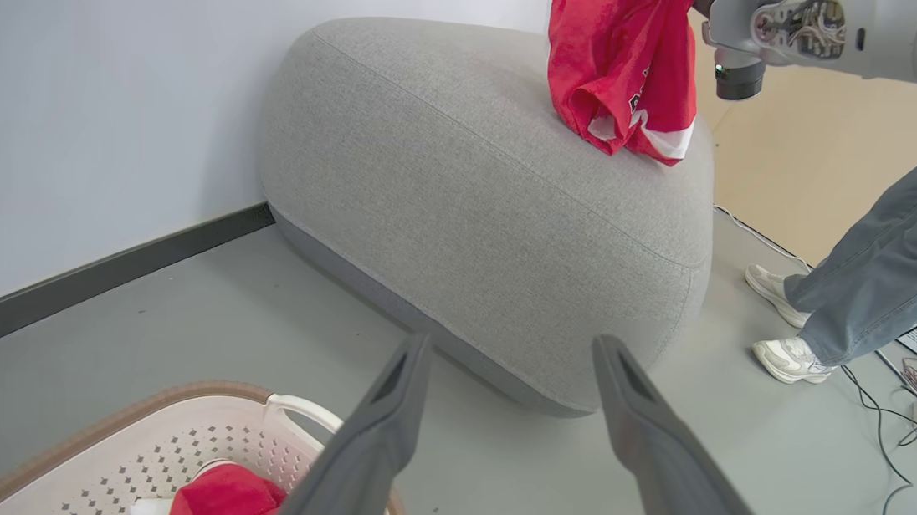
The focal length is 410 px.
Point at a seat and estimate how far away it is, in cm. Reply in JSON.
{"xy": [485, 191], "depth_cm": 40.8}
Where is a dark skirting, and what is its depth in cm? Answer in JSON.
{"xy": [125, 268], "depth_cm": 46.7}
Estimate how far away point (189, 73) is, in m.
0.41
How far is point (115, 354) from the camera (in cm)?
41.4
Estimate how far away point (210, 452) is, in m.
0.32
